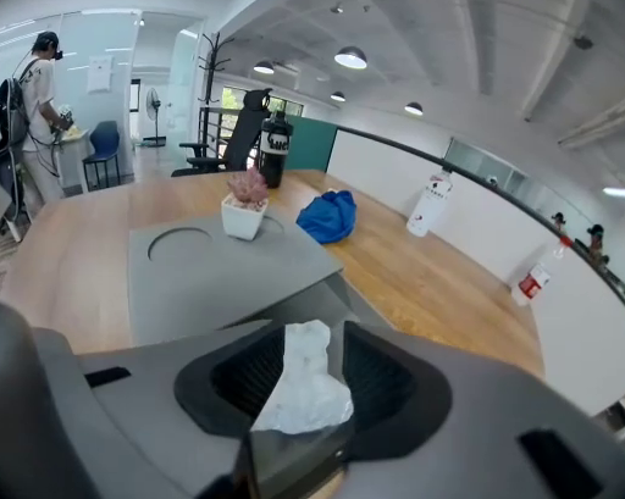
Operator: Given pixel [462, 94] and pixel [404, 295], return the one farther from the camera.
Robot: pixel [462, 94]
Operator: Given pixel [149, 275] and pixel [469, 217], return the one farther from the camera.
Robot: pixel [469, 217]
Operator: Given pixel [250, 232] and pixel [151, 303], return the one farther from the camera.
Robot: pixel [250, 232]
